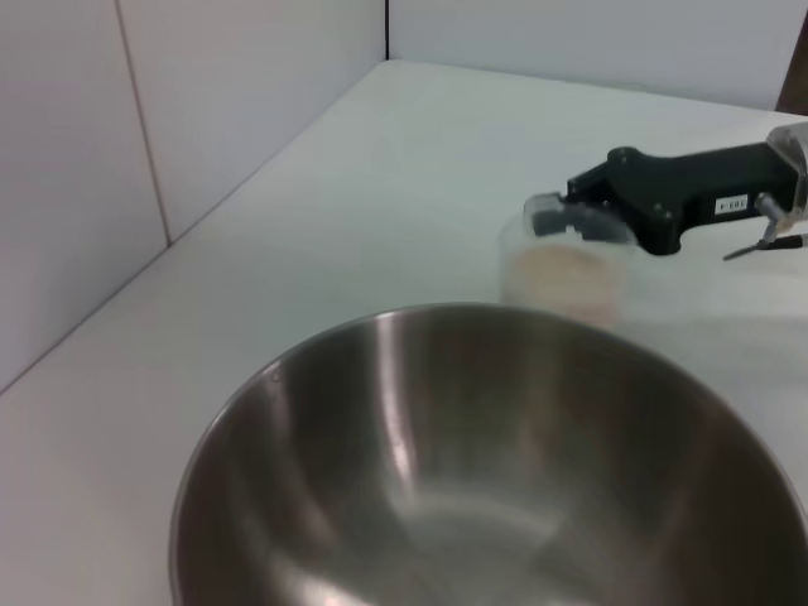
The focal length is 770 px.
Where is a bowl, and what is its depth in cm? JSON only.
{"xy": [491, 480], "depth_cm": 38.7}
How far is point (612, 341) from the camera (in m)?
0.368
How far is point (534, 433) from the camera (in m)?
0.389
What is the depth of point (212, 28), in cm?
54.9
